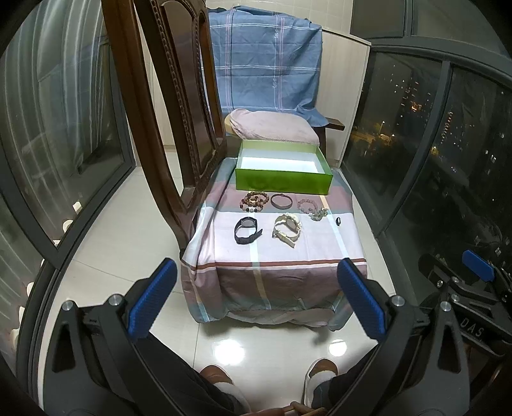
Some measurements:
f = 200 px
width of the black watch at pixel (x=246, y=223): 6.4 cm
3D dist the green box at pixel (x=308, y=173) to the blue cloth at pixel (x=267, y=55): 99.2 cm
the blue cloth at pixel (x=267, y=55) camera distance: 99.9 cm
